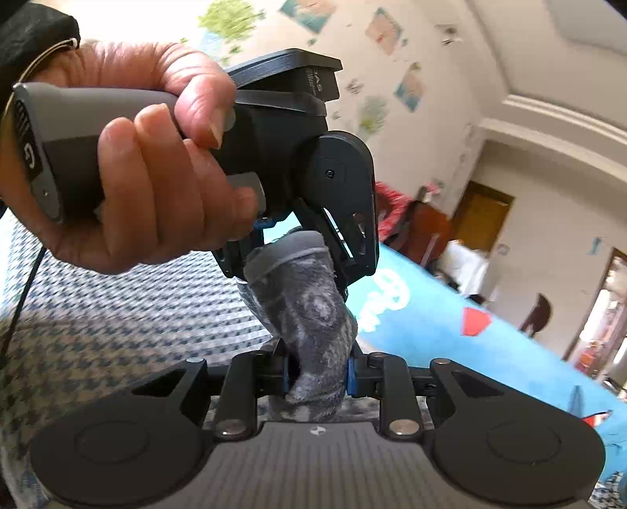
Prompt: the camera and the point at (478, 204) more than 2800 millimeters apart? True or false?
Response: true

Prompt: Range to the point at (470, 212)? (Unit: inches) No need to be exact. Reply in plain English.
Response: The z-distance from the camera to the point at (470, 212) is 161 inches.

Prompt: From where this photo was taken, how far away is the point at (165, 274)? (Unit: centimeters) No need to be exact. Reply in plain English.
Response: The camera sees the point at (165, 274) at a depth of 41 centimeters.

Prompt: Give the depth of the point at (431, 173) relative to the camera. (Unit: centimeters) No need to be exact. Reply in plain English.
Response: The point at (431, 173) lies at roughly 263 centimeters from the camera.

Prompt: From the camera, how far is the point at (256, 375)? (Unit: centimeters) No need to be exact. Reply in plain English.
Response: The point at (256, 375) appears at a camera distance of 8 centimeters.

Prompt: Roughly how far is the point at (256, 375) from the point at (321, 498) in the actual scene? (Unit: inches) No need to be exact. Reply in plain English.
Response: The estimated distance from the point at (321, 498) to the point at (256, 375) is 2 inches.

